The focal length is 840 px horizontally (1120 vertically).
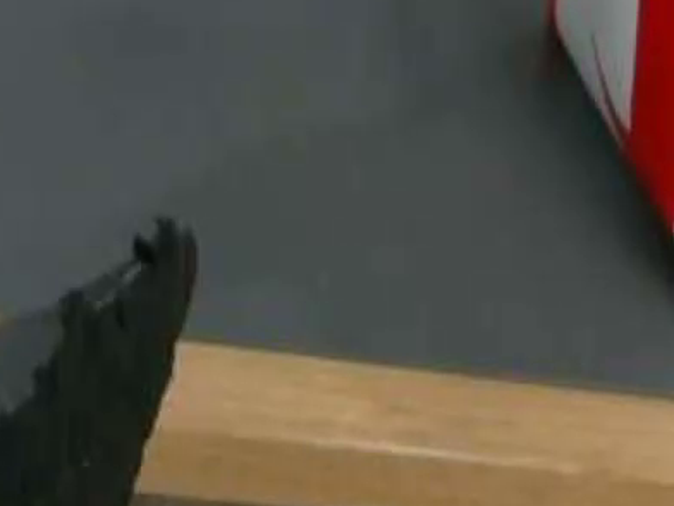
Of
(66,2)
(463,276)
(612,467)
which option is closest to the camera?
(612,467)

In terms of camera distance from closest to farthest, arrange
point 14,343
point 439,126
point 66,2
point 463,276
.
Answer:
1. point 14,343
2. point 463,276
3. point 439,126
4. point 66,2

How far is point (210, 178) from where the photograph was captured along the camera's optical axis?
36.3cm

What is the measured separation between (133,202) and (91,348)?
0.825 ft

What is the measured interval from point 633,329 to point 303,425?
0.131 m

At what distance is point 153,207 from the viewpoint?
0.345 m

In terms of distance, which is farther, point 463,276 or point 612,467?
point 463,276

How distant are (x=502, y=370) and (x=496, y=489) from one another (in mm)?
35

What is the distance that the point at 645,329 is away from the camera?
1.001 feet

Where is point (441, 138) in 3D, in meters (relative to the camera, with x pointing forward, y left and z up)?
(0.404, -0.052, 0.042)

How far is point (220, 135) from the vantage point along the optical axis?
39.0 centimetres

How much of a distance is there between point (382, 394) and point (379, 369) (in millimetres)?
11

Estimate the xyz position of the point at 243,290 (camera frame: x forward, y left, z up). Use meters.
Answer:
(0.311, 0.032, -0.010)

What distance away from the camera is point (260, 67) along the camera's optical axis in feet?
1.457

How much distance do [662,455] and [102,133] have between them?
0.256 metres

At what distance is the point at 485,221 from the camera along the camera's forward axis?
1.158 ft

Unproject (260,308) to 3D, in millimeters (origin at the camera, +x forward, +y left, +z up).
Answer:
(303, 25, -15)

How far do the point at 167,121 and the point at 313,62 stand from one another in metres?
0.092

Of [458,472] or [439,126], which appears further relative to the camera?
[439,126]

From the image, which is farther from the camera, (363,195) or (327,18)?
(327,18)

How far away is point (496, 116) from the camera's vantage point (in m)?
0.424

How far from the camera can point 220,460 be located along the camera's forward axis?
0.869 ft

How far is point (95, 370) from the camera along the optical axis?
0.102 m
